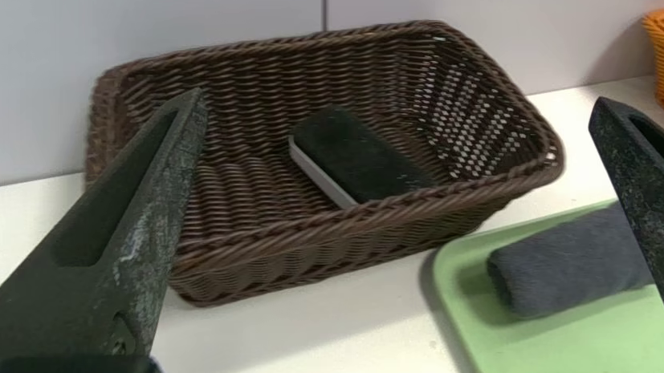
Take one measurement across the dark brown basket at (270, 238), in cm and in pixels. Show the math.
Actual size ≈ 18.8 cm
Edge pixels: (295, 38), (349, 270)
Apparent size = √((349 - 295)² + (270 - 38)²) = 238 px
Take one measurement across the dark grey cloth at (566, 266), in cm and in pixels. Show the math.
Actual size ≈ 5.0 cm
Edge pixels: (552, 228), (581, 303)
Apparent size = √((581 - 552)² + (303 - 228)²) = 80 px
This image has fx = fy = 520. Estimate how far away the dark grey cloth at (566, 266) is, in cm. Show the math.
Depth = focal length · actual size / apparent size = 520 · 5.0 / 80 = 32.5 cm
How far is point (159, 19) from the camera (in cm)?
38.8
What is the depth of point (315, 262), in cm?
34.4
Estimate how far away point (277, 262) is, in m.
0.319
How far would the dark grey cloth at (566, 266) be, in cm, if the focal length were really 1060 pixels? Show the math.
Depth = focal length · actual size / apparent size = 1060 · 5.0 / 80 = 66.2 cm
